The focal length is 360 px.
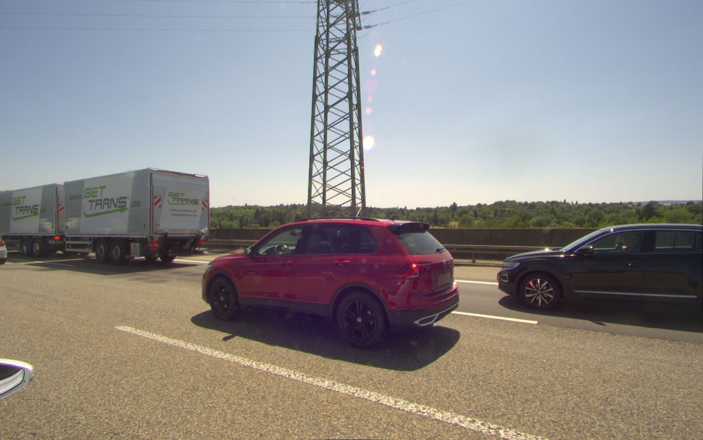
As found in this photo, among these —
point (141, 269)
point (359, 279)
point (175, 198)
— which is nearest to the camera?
point (359, 279)

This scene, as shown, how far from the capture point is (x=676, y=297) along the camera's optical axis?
5.56m

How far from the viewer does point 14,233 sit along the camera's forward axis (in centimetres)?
2087

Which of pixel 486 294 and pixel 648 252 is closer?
pixel 648 252

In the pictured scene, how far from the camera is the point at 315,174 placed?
48541mm

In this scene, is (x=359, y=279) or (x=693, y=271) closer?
(x=359, y=279)

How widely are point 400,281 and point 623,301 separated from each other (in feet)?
14.1

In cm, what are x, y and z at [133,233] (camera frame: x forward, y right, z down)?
(1414, -861, 25)

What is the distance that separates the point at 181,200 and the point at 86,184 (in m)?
5.45

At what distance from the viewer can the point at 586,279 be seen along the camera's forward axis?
618 cm

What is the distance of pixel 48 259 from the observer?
16.9m

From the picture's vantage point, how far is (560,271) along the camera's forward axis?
635cm

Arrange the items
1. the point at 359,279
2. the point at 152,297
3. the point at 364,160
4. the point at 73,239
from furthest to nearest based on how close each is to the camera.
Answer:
the point at 364,160, the point at 73,239, the point at 152,297, the point at 359,279

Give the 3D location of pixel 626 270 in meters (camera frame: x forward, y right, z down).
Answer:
(5.87, 4.49, 0.69)

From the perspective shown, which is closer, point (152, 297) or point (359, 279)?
point (359, 279)

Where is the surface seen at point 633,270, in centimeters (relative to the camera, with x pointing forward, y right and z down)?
(580, 455, 68)

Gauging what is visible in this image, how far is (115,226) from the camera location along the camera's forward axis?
1481 cm

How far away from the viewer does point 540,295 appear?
6534 millimetres

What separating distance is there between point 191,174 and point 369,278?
12.9m

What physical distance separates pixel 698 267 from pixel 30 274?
16.9m

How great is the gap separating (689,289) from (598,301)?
3.85ft

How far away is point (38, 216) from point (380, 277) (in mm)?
22385

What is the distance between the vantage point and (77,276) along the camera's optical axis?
11185mm
